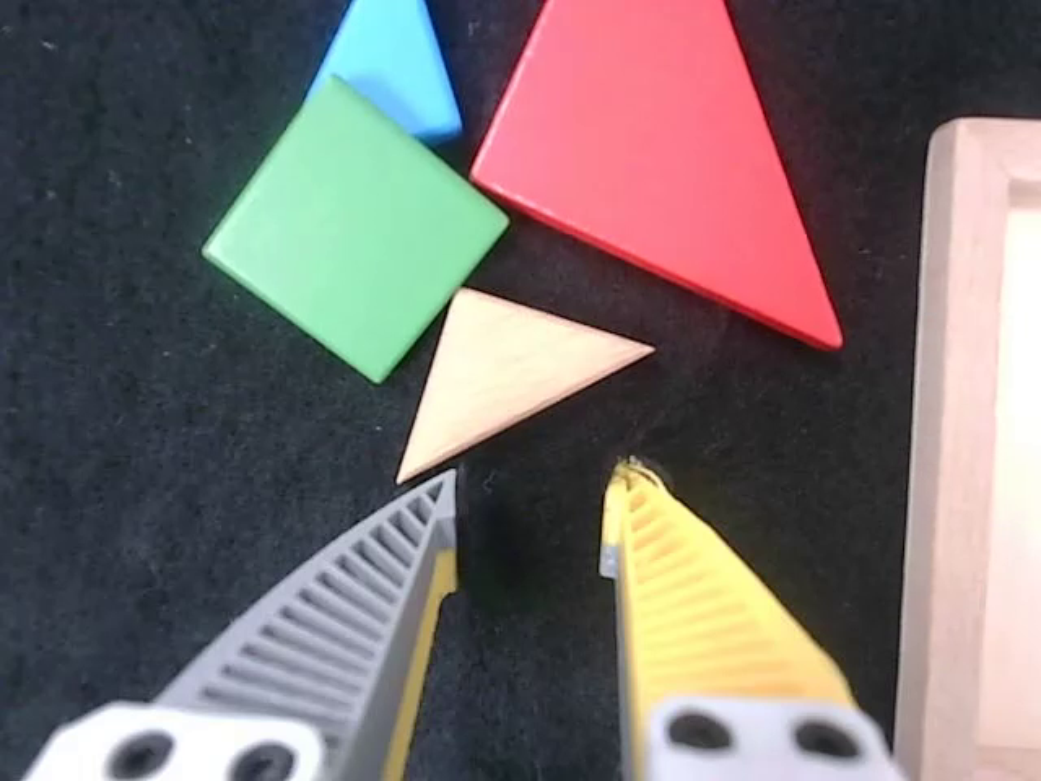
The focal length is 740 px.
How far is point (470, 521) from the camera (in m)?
0.132
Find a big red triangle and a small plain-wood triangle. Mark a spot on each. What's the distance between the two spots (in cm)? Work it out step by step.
Big red triangle: at (667, 161), depth ≈ 12.3 cm
Small plain-wood triangle: at (506, 376), depth ≈ 12.3 cm
Offset across the image ≈ 4.4 cm
Depth offset = 12.3 - 12.3 = 0.0 cm
Distance = √(offset across the image² + depth offset²) = √(4.4² + 0.0²) = 4.4 cm
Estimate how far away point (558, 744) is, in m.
0.134
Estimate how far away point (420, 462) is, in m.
0.124
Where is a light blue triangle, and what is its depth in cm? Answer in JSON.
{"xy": [389, 65], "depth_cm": 12.1}
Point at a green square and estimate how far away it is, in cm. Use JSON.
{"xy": [360, 230], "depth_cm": 11.8}
